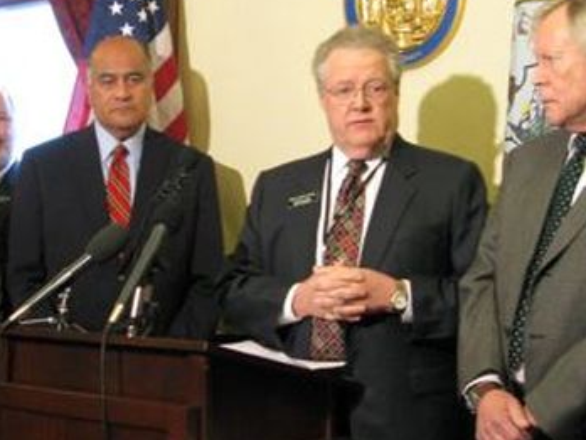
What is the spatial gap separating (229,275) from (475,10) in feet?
4.44

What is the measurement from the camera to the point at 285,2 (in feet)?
15.2

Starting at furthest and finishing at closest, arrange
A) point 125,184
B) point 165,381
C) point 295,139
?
point 295,139, point 125,184, point 165,381

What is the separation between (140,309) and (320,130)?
1.88 m

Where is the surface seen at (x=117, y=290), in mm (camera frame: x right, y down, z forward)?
(-481, 193, 3682)

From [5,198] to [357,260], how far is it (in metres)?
1.61

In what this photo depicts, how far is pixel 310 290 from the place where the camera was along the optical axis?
295cm

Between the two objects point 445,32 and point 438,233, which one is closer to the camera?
point 438,233

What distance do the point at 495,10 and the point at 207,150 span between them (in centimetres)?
130

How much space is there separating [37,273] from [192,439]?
1324 millimetres

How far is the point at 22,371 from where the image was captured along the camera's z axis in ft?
9.73

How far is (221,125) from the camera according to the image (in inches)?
190

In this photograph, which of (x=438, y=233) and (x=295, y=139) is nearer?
(x=438, y=233)

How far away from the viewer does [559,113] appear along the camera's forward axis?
105 inches

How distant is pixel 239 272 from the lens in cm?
325

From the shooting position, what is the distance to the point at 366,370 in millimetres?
3008

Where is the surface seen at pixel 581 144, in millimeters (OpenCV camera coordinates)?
(584, -153, 2704)

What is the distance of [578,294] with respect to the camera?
8.36 feet

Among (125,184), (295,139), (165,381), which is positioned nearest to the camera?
(165,381)

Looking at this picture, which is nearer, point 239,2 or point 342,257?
point 342,257

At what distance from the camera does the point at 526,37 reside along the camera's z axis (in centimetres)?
350

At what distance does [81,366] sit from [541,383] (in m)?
0.95

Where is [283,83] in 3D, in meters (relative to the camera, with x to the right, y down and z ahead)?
(-0.03, -0.47, 4.62)
